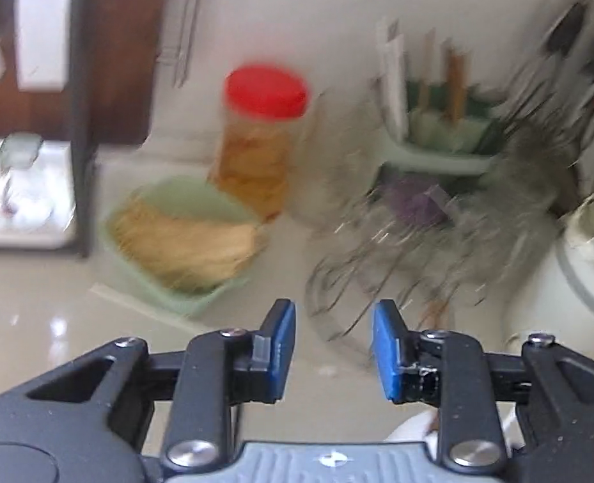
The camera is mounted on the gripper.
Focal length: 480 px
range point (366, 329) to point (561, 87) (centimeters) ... 42.2
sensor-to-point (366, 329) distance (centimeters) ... 50.5
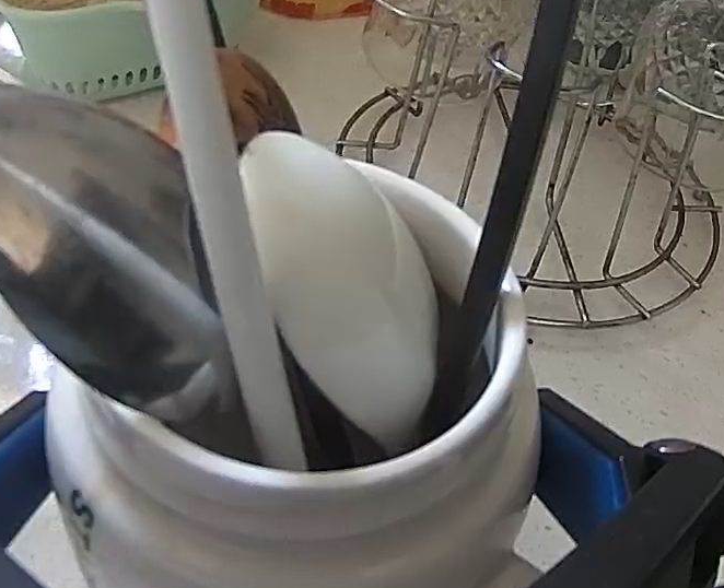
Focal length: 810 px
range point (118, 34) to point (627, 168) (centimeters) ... 23.8
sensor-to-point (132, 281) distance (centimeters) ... 7.9
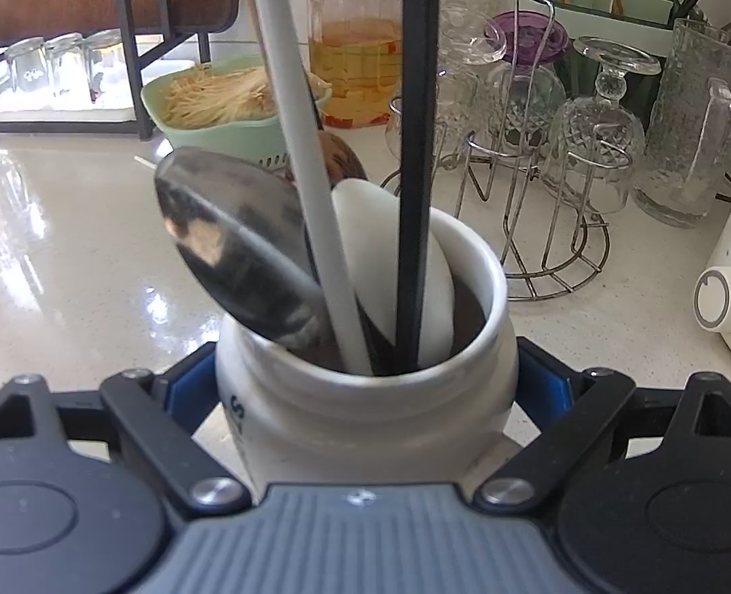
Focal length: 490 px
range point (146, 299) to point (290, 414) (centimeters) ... 22.4
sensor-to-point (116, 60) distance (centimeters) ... 42.8
